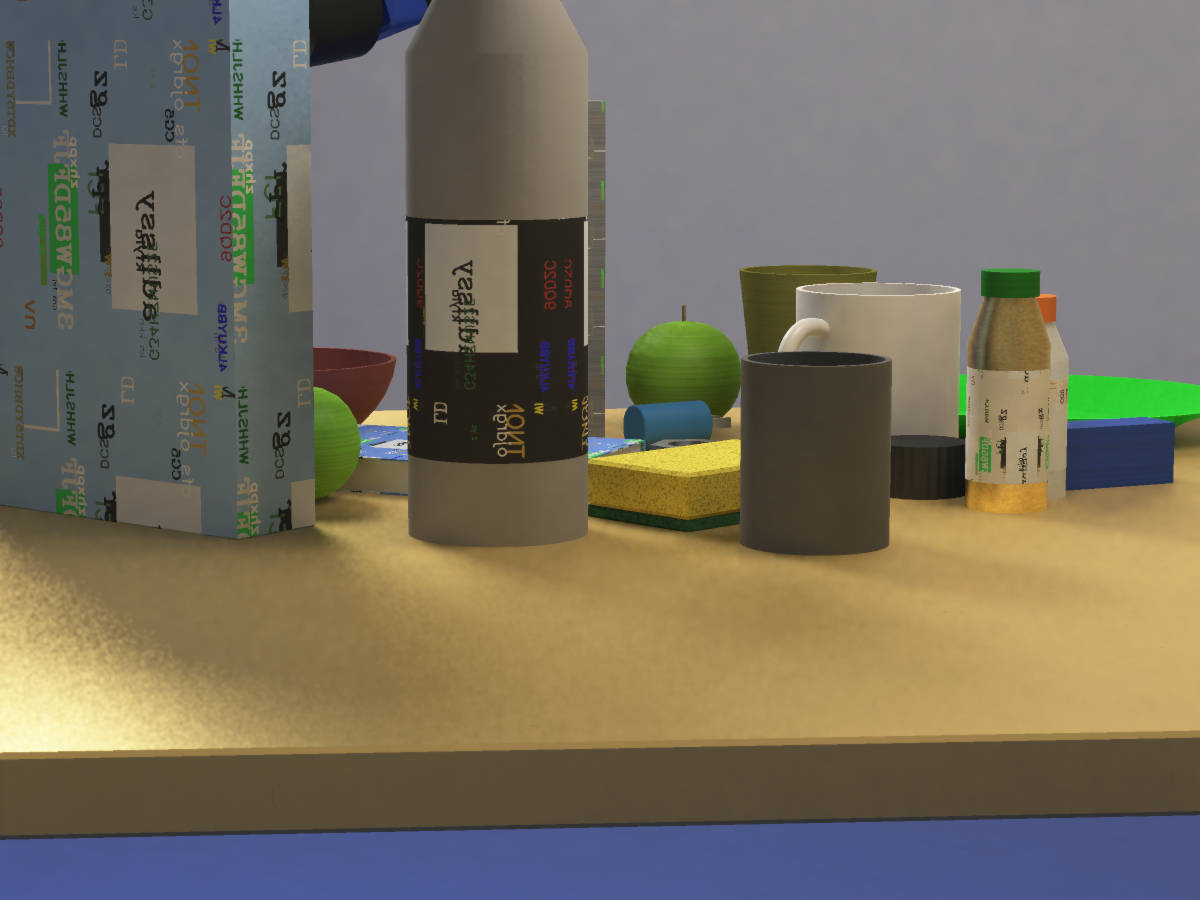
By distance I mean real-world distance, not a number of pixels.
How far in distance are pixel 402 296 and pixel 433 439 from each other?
3.044 metres

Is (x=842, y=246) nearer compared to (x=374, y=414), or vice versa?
(x=374, y=414)

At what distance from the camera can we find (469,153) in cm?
132.2

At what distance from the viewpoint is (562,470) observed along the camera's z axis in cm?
135.5

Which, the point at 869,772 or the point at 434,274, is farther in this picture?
the point at 434,274

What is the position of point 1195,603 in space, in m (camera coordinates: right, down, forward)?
(0.254, 0.065, 1.208)

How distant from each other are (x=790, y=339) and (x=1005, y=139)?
2.564 m

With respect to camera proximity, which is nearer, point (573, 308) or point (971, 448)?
point (573, 308)

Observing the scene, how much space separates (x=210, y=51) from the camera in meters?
1.340

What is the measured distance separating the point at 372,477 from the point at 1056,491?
0.363 meters

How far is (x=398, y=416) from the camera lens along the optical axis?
6.048 feet

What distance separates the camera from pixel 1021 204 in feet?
13.200

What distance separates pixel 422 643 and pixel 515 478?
0.757 ft

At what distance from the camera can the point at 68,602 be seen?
3.959 ft

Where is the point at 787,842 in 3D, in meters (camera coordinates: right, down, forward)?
(0.208, 0.436, 3.147)

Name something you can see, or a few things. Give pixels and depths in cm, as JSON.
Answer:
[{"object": "plug", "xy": [671, 421], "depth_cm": 167.8}, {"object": "block", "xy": [1119, 453], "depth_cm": 153.7}]

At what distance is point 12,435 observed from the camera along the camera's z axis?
145.7 centimetres

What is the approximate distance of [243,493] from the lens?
1364mm
